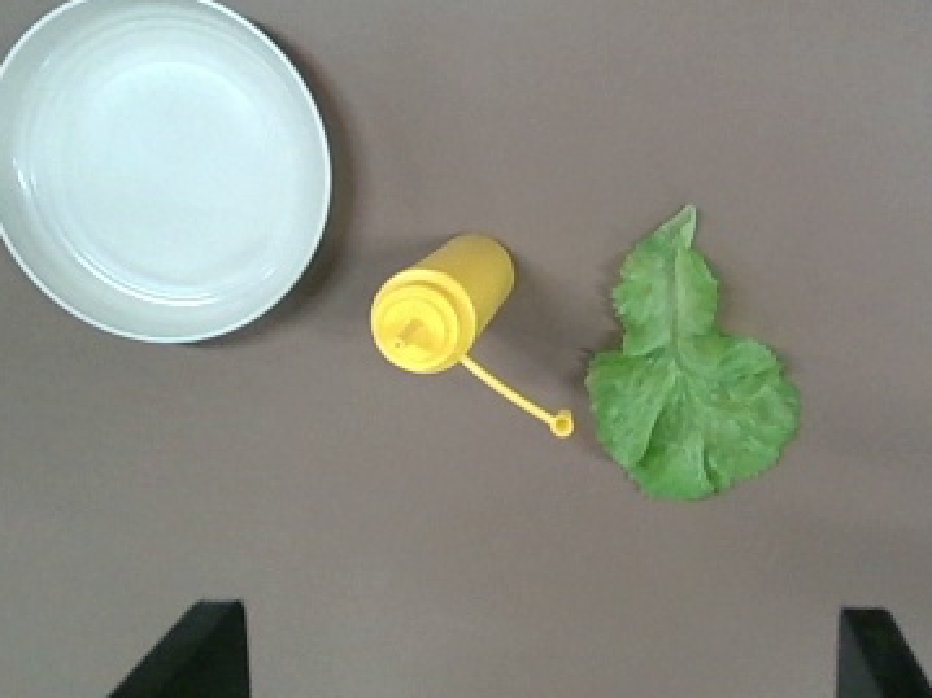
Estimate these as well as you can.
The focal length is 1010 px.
the green lettuce leaf at (x=697, y=406) left-right relation to gripper = right
finger-to-yellow squeeze bottle at (x=432, y=312) gap (centimeters) = 28.1
tool tip to the green lettuce leaf at (x=697, y=406) along axis (centimeters) = 41.0
